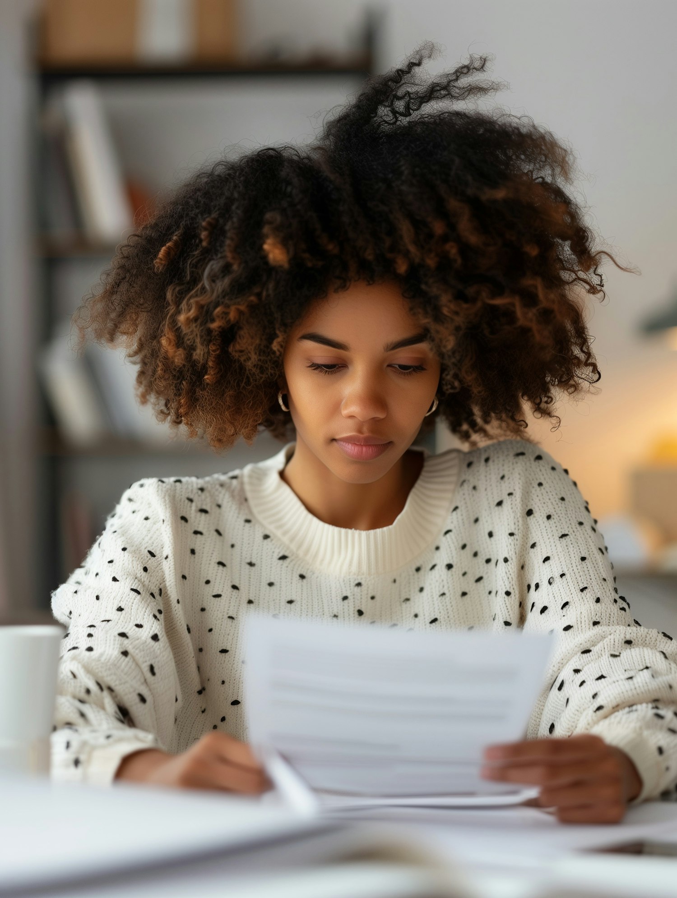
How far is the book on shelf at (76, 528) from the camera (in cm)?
278.1
